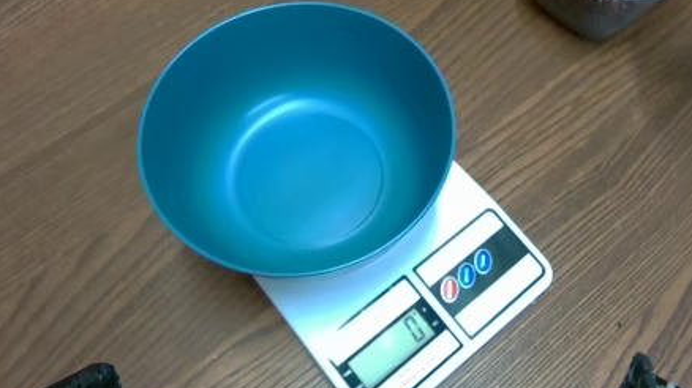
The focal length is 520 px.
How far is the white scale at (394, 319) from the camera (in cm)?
32.9
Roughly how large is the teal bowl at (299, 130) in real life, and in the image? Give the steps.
Actual span ~ 16.6 cm
Opposite edges: (141, 170), (453, 108)
Apparent span = sqrt((453 - 141)**2 + (170 - 108)**2) = 318 px
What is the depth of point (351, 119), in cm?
34.5
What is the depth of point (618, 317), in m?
0.33
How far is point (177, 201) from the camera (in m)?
0.28
